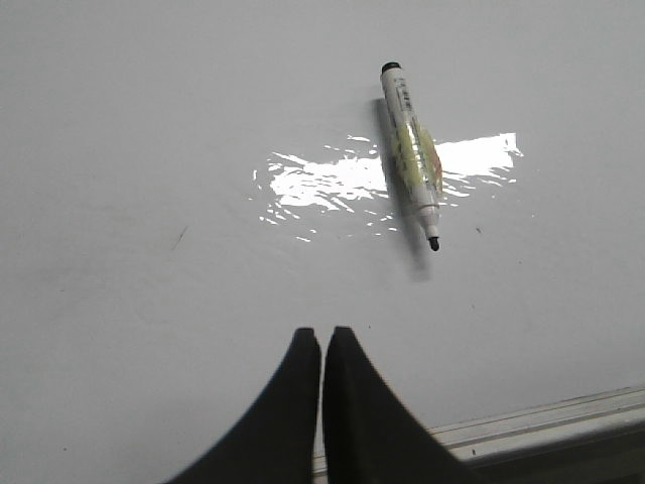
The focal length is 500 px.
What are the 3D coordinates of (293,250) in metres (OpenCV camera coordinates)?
(-0.016, 0.016, 0.271)

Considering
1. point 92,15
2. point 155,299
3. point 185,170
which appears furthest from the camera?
point 92,15

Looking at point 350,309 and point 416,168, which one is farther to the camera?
point 416,168

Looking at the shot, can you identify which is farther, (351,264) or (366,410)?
(351,264)

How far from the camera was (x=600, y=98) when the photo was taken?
328 millimetres

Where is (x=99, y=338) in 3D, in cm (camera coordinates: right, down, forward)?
(-11.0, 5.7, 24.5)

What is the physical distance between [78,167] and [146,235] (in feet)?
0.19

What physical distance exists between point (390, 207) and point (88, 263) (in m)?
0.17

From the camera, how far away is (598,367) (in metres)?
0.26

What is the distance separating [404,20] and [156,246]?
8.81 inches

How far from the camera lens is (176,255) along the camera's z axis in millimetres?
265

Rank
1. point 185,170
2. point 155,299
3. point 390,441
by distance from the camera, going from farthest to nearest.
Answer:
point 185,170, point 155,299, point 390,441

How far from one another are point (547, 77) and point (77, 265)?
0.31 m

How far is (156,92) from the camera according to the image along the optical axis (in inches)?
11.97

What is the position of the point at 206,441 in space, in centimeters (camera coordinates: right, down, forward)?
(-5.4, 10.1, 23.1)

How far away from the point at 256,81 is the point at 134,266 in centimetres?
13.6

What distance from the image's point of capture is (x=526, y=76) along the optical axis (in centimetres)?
33.2

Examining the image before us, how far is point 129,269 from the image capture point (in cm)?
26.0

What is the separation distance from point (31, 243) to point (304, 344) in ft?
0.71

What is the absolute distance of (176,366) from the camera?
24.3 centimetres

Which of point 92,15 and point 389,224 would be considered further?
point 92,15

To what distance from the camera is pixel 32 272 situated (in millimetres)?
255

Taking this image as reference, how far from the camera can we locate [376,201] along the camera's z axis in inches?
11.33
